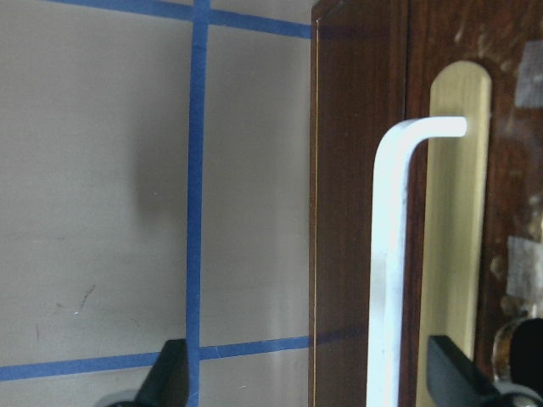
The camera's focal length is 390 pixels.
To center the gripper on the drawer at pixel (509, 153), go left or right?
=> Right.
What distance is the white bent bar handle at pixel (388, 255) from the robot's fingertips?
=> ~0.051 metres.
